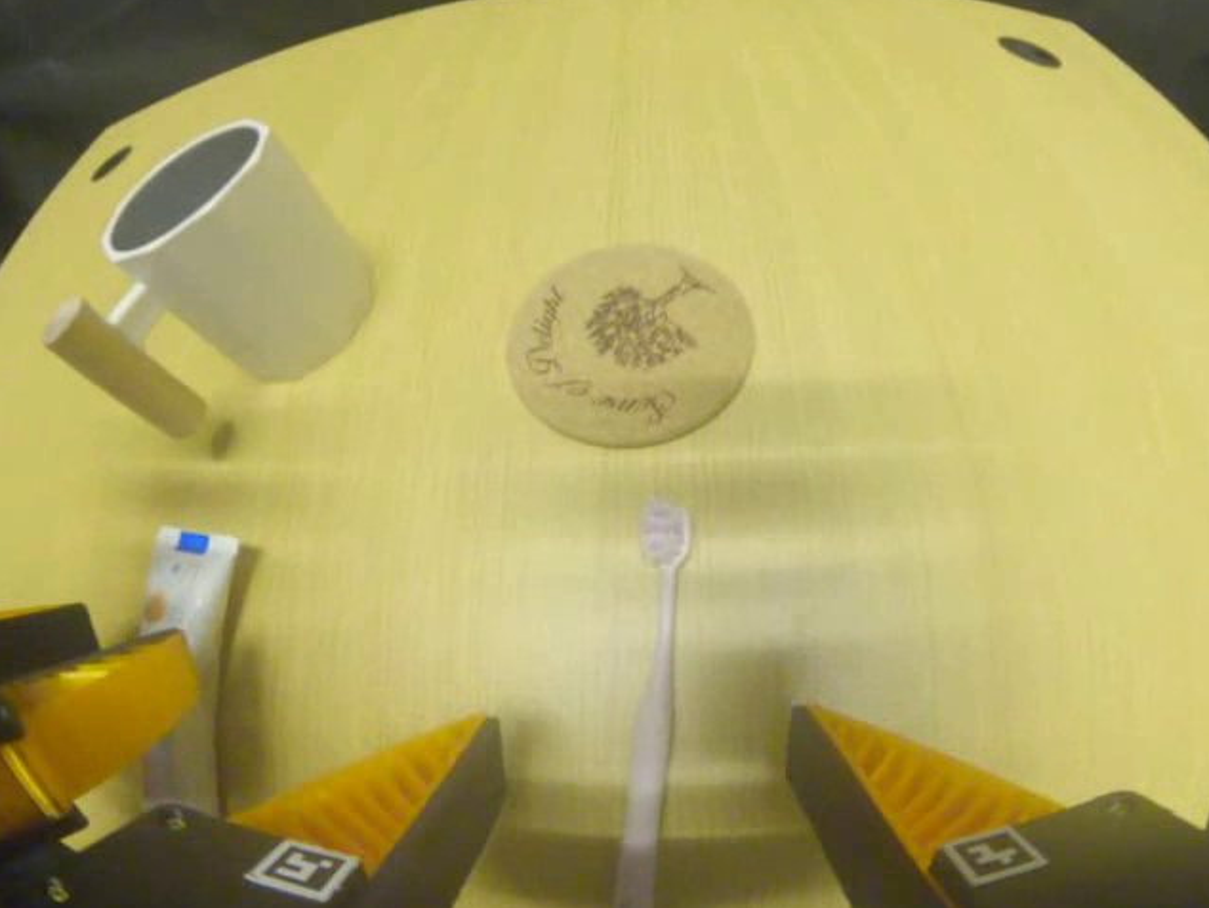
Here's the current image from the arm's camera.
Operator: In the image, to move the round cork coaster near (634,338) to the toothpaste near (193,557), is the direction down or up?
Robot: Down.
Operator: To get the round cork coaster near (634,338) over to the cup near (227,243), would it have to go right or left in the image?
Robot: Left.
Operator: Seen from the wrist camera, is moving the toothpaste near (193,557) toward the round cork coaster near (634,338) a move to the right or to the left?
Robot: Right.
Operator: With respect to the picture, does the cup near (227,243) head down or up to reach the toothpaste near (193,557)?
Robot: Down.
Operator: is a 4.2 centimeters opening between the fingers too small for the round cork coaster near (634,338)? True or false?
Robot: True.
